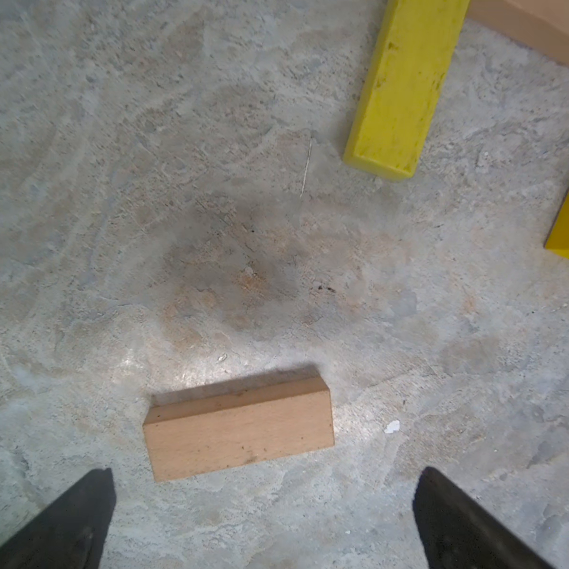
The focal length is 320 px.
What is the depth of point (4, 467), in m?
0.150
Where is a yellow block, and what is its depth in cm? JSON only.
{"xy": [419, 30], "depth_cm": 12.5}
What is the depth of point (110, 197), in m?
0.133
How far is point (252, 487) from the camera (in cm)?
16.8
